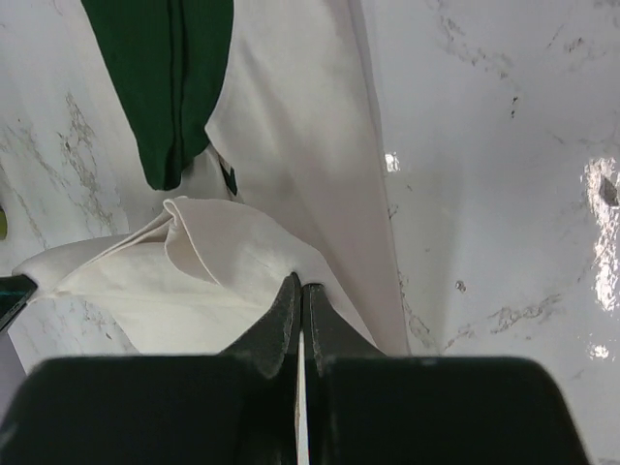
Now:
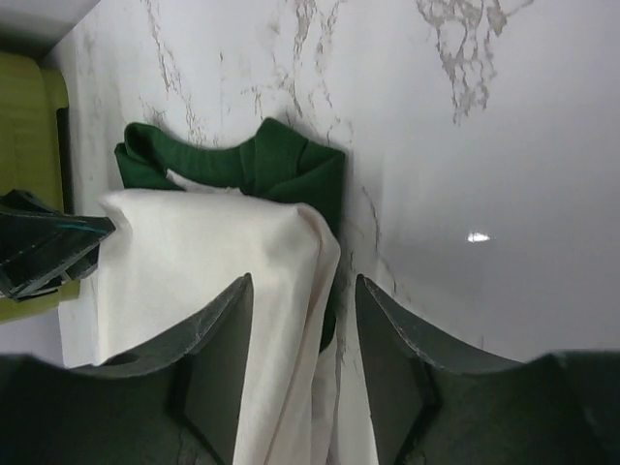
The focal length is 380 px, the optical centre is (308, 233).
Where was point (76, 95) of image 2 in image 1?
out of view
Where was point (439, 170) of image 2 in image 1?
out of view
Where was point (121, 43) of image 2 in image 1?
out of view
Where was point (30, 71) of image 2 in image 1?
out of view
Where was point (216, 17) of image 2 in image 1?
out of view
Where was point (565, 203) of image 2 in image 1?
out of view
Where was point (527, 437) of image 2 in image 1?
on the gripper
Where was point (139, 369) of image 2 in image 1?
on the gripper
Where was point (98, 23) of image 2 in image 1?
out of view
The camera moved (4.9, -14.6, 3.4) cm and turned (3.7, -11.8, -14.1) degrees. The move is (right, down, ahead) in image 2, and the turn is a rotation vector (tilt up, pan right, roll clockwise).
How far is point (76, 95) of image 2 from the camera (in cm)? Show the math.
Same point in image 1: out of view, so can't triangulate
Depth ≈ 45.3 cm
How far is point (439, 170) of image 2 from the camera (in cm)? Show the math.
Same point in image 1: out of view, so can't triangulate
Depth ≈ 13.4 cm
